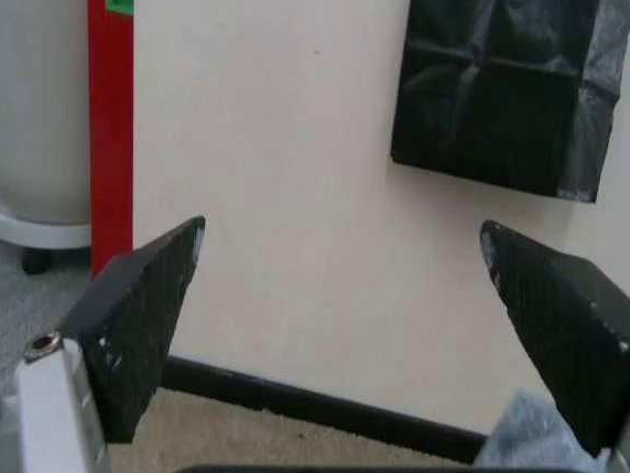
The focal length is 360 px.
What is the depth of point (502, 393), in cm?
64.0
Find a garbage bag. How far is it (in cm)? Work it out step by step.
Position in the image: (514, 54)
Edge pixels: (406, 48), (620, 83)
Size in the image = sqrt((620 - 406)^2 + (83 - 48)^2) = 217 px
True size: about 27.7 cm
Depth = focal length * true size / size in the image = 360 * 27.7 / 217 = 46.0 cm
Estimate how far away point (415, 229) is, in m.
0.581
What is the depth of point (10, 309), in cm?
76.1
